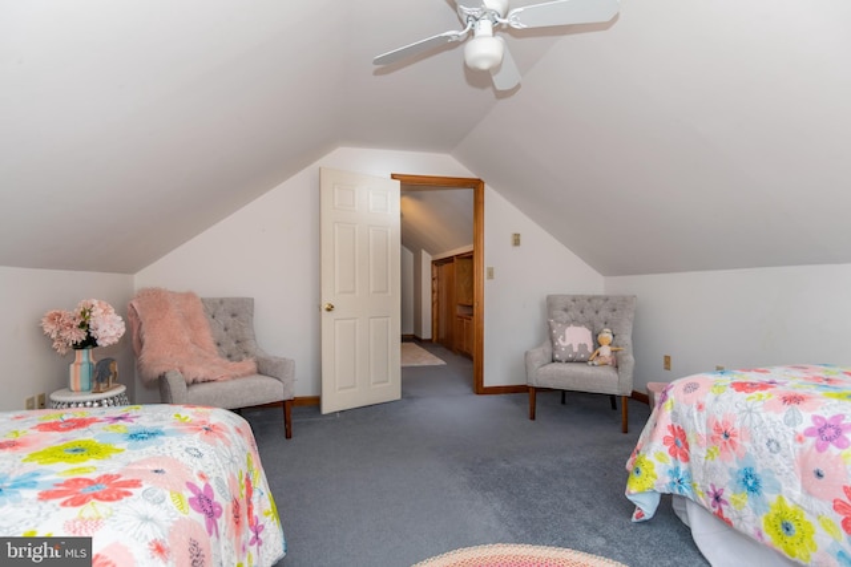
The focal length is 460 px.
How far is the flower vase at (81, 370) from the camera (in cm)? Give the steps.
Opposite edges: (82, 348), (81, 392)
Physical span ~ 21.4 cm
Apparent span = sqrt((82 - 81)**2 + (392 - 348)**2) = 44 px
Distance = focal length * physical span / apparent span = 460 * 21.4 / 44 = 223.7 cm
